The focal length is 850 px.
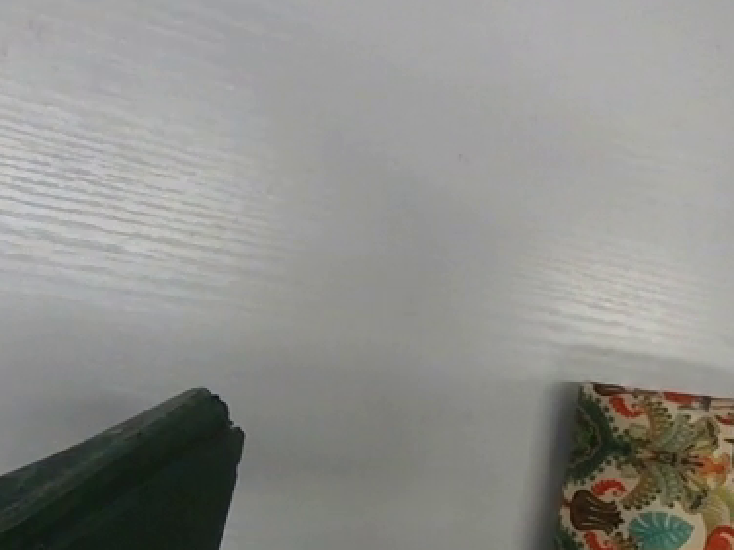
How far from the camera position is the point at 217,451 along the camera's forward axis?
0.14 meters

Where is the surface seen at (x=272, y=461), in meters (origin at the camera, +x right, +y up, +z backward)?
(-0.024, -0.050, -0.231)

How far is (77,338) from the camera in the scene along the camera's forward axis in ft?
0.71

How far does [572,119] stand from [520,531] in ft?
0.43

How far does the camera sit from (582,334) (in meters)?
0.27

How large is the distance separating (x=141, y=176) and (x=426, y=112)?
80 millimetres

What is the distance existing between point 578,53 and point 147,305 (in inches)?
5.97

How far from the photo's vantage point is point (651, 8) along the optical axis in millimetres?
277

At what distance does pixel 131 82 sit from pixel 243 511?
11.2 centimetres

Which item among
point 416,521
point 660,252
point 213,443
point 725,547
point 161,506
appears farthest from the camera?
point 660,252

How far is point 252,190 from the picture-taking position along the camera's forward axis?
0.23 metres

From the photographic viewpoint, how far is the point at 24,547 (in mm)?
92

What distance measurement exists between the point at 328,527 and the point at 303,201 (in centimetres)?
9.0

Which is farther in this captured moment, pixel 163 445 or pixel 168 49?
pixel 168 49

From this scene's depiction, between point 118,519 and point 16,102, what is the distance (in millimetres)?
133

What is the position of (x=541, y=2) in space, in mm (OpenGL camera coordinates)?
(55, 85, -263)

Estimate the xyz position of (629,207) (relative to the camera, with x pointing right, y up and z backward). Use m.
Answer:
(0.087, 0.022, -0.273)

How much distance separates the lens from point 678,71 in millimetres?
281

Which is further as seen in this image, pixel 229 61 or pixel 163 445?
pixel 229 61

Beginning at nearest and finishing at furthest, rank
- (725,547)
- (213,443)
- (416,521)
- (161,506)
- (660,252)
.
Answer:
(161,506)
(213,443)
(725,547)
(416,521)
(660,252)

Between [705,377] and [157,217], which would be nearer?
[157,217]

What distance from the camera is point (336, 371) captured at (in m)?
0.24

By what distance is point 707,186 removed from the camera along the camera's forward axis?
0.934ft
